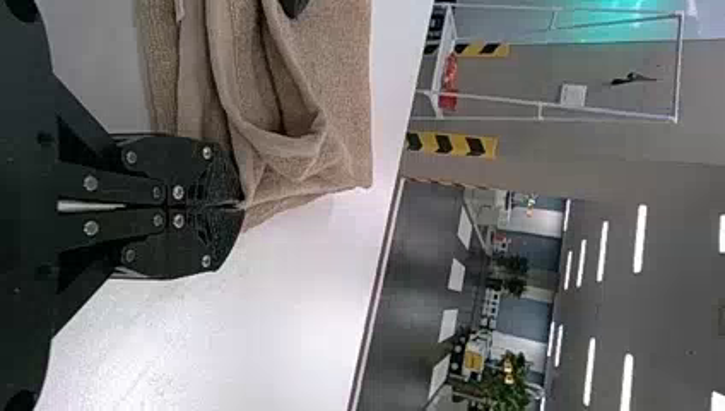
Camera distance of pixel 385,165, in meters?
0.534 meters
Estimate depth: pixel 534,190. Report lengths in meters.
2.641 meters
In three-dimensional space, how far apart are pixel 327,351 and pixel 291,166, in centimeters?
28.5 centimeters
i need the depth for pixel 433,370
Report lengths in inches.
252.2 inches
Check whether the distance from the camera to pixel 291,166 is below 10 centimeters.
no
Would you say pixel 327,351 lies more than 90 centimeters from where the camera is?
no
